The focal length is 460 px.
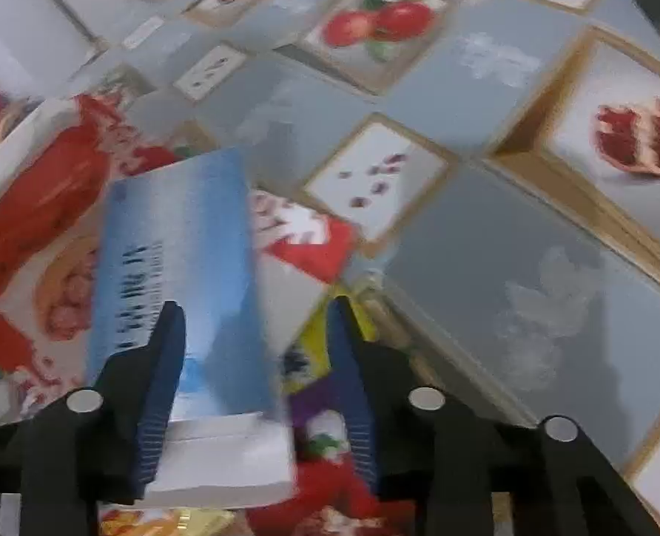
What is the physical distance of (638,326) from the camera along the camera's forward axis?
0.139 metres

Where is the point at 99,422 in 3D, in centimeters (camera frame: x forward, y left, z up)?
(7.0, 4.0, -2.9)

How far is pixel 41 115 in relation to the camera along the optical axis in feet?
0.523

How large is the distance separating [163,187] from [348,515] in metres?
0.156

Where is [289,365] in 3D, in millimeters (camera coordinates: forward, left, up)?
(186, 16, -41)

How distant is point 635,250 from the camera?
0.151 m

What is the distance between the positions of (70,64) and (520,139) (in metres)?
1.305

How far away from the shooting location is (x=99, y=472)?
0.062 meters

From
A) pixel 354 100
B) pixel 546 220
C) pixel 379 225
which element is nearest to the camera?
pixel 546 220

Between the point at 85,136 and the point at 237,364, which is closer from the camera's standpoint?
the point at 237,364

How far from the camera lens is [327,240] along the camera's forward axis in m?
0.200

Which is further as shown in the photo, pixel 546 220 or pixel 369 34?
pixel 369 34

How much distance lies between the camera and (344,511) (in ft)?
0.490

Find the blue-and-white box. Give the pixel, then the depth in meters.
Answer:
(178, 250), 0.170 meters

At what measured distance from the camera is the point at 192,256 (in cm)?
16.9

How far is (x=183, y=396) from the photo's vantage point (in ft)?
0.467

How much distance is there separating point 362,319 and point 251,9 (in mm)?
315

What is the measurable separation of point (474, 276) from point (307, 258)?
0.072 m
